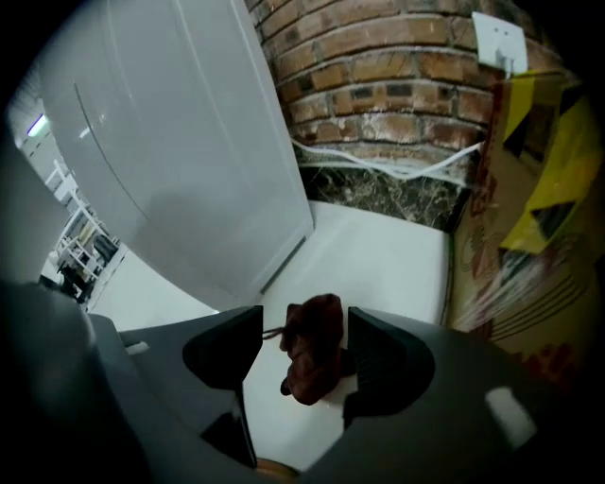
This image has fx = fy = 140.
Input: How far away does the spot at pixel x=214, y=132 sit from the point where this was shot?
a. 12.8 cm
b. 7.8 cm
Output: a
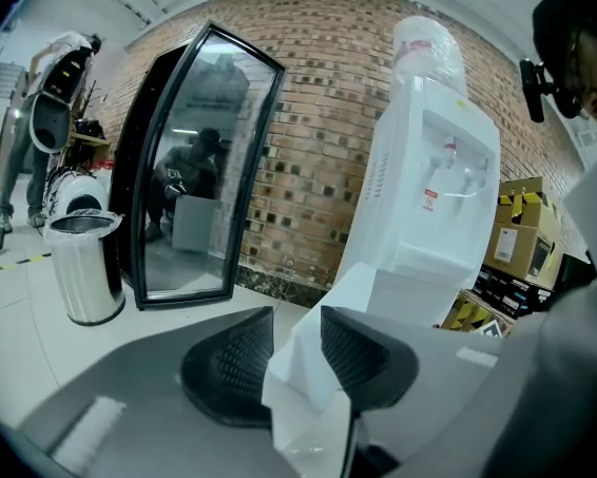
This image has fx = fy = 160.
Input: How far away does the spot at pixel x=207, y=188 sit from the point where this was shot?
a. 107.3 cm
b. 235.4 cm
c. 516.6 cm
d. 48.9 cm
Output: d
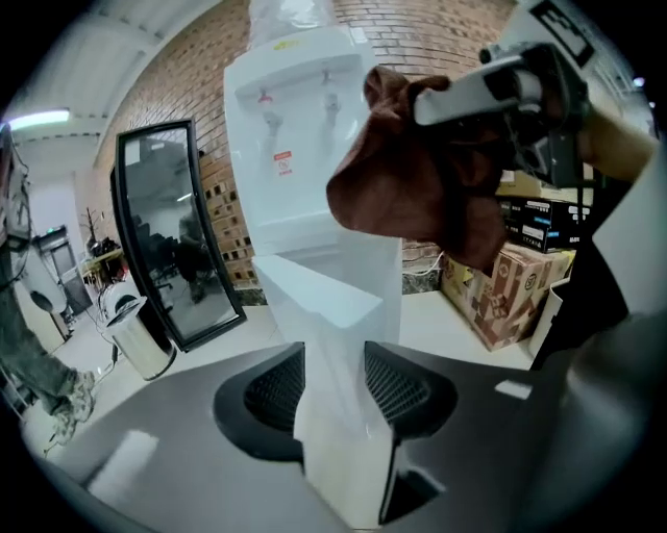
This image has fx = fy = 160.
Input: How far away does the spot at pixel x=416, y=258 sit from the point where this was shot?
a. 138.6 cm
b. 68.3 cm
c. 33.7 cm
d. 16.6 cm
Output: b
